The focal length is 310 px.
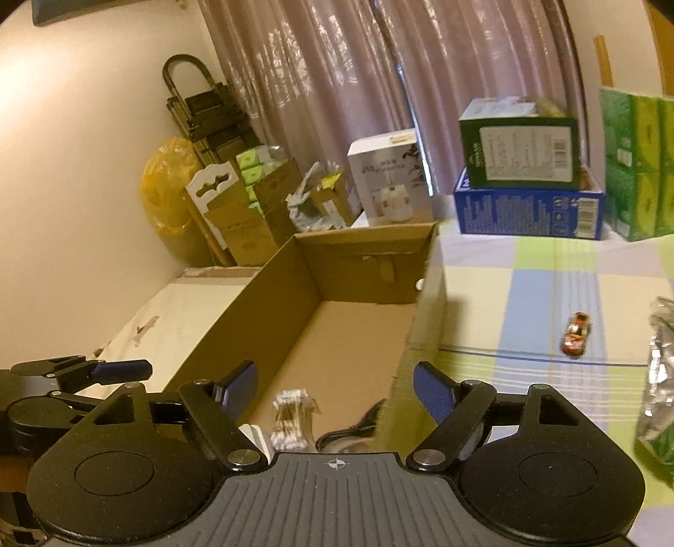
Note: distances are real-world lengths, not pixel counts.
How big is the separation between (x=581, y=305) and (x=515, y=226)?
0.203 m

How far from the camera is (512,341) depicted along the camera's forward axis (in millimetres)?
344

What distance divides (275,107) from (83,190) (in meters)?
1.176

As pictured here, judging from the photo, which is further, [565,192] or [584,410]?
[565,192]

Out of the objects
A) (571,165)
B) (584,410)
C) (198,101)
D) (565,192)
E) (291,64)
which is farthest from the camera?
(198,101)

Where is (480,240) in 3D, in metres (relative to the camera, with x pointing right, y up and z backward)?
(0.259, 0.092, -0.523)

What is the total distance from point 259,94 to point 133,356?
1.606 metres

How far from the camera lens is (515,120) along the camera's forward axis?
37.3 centimetres

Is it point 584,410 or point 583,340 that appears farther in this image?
point 583,340

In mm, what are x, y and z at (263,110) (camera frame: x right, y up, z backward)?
(-455, 1117, -1674)

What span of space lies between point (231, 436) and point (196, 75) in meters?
2.148

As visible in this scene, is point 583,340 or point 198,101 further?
point 198,101

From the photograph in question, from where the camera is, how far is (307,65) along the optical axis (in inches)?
53.14

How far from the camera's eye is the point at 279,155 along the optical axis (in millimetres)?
1392

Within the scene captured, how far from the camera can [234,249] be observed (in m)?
1.325

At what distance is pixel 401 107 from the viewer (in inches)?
51.36

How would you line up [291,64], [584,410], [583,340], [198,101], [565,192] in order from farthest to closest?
[198,101]
[291,64]
[565,192]
[583,340]
[584,410]

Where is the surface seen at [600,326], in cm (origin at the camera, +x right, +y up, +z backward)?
(33.8, -4.6, -29.8)

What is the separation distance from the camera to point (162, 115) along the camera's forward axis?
135.8 cm

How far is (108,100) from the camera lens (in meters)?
1.060

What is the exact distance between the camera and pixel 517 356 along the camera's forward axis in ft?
1.065

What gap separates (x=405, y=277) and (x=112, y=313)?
1.505m

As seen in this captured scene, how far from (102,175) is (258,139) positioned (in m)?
1.023
